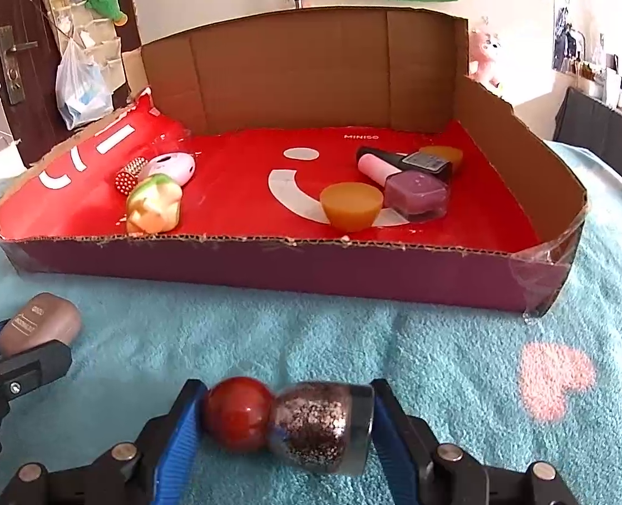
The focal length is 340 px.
depth reading for point (x=117, y=176) ... 26.6 centimeters
est. distance the bottle seen at (x=320, y=428) to the orange cup seen at (x=351, y=204) ... 13.3 centimeters
the bottle seen at (x=320, y=428) vs the orange cup seen at (x=351, y=204) farther ... the orange cup
further back: point (x=61, y=83) or point (x=375, y=53) ... point (x=61, y=83)
point (x=293, y=354) depth value ... 13.9 centimeters
